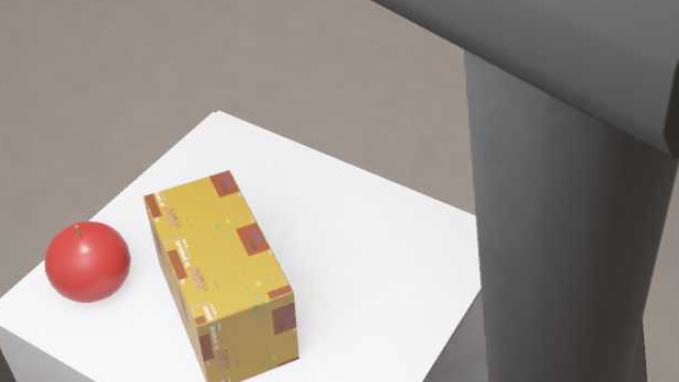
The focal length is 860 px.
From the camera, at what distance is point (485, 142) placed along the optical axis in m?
0.310

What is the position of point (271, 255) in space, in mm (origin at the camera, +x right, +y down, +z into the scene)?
(-46, 43, 588)

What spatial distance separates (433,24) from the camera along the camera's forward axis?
266 millimetres

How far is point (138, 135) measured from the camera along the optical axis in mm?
2282

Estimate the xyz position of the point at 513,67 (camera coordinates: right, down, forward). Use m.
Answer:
(0.052, -0.036, 0.252)

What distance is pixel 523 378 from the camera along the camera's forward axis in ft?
1.445

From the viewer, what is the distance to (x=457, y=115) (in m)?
2.323

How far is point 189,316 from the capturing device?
0.572 m

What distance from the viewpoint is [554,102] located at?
265mm

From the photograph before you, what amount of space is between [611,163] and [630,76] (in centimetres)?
8.1

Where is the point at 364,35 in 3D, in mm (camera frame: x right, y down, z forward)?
(77, -471, 2598)

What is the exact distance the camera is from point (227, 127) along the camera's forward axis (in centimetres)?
80.2

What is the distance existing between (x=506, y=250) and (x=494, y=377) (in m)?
0.152

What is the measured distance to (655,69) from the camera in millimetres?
200

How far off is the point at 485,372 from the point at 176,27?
202.5 cm
